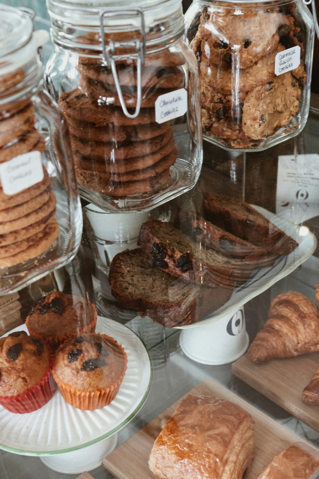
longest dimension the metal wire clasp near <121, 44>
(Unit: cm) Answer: Roughly 8.9 cm
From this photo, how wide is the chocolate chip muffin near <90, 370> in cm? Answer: Roughly 6.9 cm
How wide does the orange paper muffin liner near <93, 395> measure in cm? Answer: Roughly 6.3 cm
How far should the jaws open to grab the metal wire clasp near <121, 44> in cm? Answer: Roughly 3.4 cm
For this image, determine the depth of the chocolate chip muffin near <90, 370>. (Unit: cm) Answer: Roughly 66.3 cm
